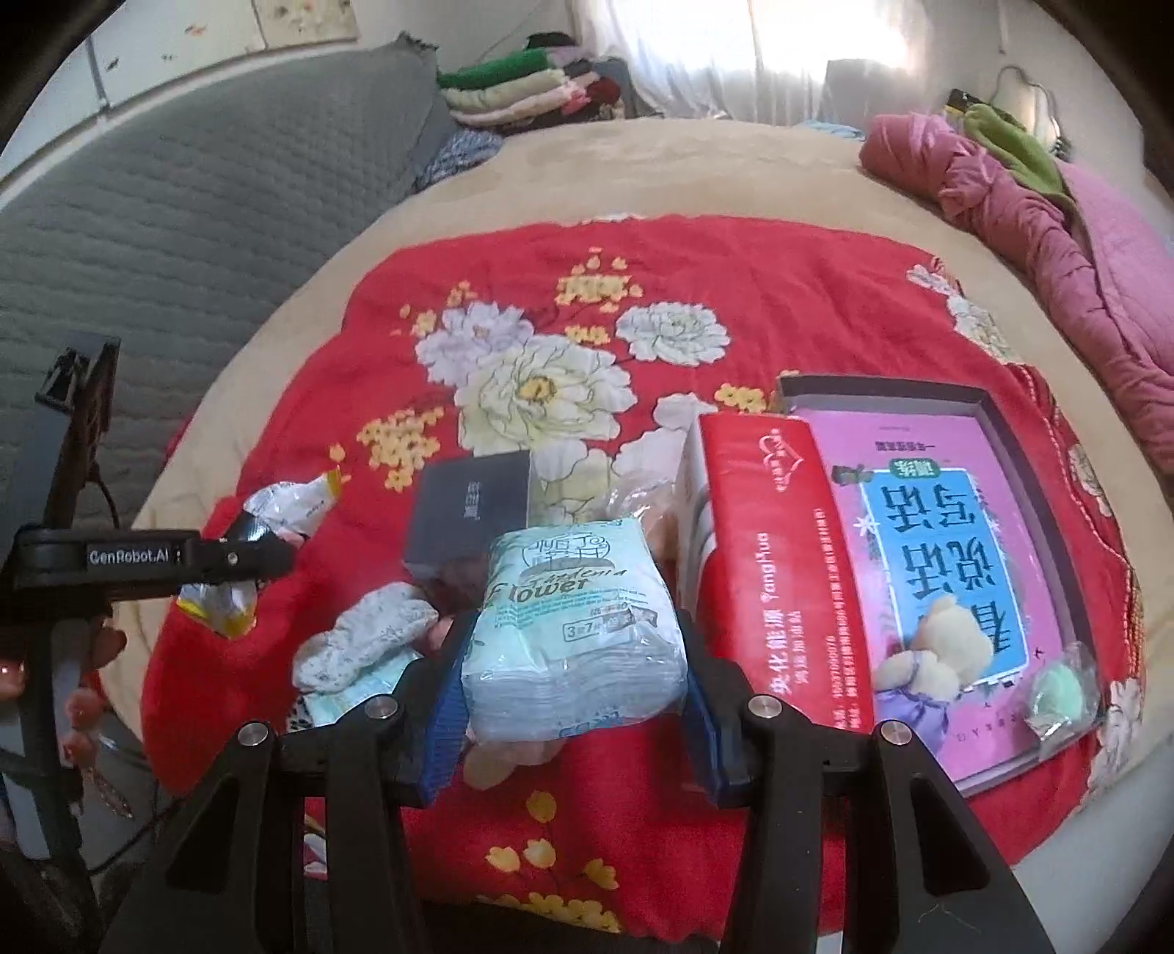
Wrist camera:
Is the pale green tissue pack under 3 cm wide? Yes or no? No
Which way along the image's horizontal axis does the pale green tissue pack need to go to meet the teddy bear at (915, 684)? Reply with left or right. Right
one word, left or right: which side of the dark small box at (470, 501) is the teddy bear on in the picture? Right
The teddy bear won't move. To reach it, does the dark small box at (470, 501) go up or down in the image? Down
The teddy bear stays put; to reach it, must the pale green tissue pack move farther from the camera or closer to it? Farther
If the teddy bear were pushed to the dark small box at (470, 501), would it move closer to the viewer or farther from the viewer? Farther
